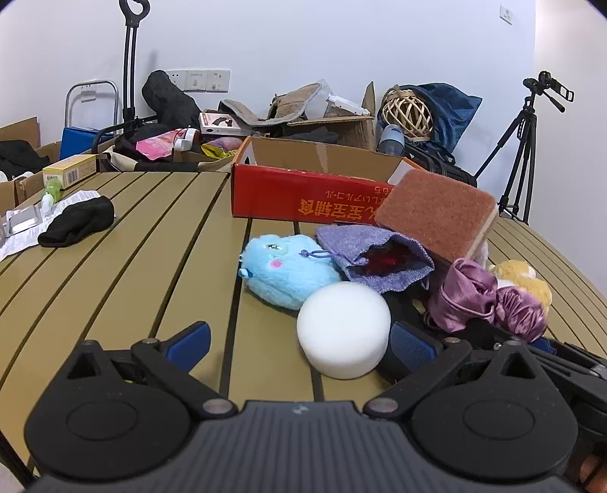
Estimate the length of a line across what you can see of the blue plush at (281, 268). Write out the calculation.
Physical size: about 7.0 cm
Edge pixels: (251, 290), (317, 244)
Size in the image = sqrt((317 - 251)^2 + (290 - 244)^2) = 80 px
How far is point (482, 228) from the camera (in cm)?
19.4
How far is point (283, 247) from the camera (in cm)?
24.2
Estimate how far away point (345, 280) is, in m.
0.231
